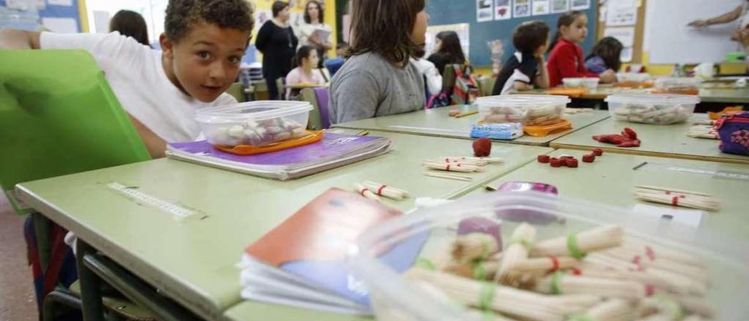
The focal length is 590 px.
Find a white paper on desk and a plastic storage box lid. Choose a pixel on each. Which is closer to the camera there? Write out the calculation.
White paper on desk: pixel (672, 214), depth: about 63.4 cm
Plastic storage box lid: pixel (251, 111), depth: about 100.4 cm
Comparison: 63.4 < 100.4
Closer to the camera: white paper on desk
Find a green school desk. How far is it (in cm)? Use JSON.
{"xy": [460, 126], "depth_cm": 123.0}
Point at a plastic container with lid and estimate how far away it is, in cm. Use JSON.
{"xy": [253, 123], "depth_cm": 91.0}
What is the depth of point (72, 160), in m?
0.927
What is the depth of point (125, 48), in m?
1.219
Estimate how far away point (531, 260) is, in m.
0.443
